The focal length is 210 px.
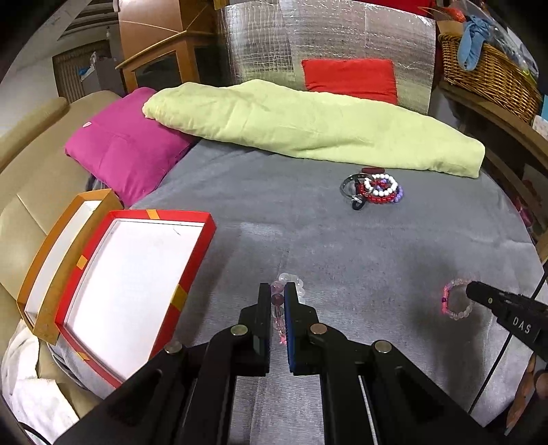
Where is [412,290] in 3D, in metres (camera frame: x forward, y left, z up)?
(0.212, -0.171, -0.068)

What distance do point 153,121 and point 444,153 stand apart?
28.48 inches

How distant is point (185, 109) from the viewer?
384 millimetres

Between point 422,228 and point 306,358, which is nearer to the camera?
point 306,358

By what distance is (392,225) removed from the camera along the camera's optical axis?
28.7 cm

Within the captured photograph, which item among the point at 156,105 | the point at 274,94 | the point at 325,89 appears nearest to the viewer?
the point at 156,105

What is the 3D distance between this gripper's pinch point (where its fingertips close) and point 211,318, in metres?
0.128

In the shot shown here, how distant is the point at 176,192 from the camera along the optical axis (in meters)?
0.397

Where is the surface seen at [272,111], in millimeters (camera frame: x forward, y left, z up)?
(400, 2, 269)

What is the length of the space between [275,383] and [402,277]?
0.635 ft

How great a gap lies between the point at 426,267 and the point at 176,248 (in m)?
0.356

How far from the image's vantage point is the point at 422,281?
217mm

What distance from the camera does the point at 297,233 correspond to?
0.973 ft

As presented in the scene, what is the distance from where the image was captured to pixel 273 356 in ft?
0.615

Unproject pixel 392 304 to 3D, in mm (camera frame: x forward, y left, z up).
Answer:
(206, -136, -80)

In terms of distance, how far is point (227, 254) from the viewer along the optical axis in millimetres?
281

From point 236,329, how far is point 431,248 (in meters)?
0.301

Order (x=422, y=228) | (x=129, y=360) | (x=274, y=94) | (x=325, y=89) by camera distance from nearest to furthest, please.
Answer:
(x=129, y=360), (x=422, y=228), (x=274, y=94), (x=325, y=89)

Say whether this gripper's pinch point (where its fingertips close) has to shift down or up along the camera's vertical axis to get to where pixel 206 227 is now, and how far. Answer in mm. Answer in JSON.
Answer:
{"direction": "up", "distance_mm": 45}

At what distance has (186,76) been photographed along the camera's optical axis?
648mm

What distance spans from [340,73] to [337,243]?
815mm

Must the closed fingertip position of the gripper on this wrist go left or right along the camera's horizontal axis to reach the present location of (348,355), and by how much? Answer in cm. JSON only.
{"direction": "right", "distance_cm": 2.7}

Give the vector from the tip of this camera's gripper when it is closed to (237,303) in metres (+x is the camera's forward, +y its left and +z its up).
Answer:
(0.100, 0.042, -0.043)

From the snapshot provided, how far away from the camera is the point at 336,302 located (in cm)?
21.9

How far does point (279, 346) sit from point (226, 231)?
18.3 centimetres

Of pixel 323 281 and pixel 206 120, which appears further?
pixel 206 120

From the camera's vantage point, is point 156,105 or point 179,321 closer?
point 179,321
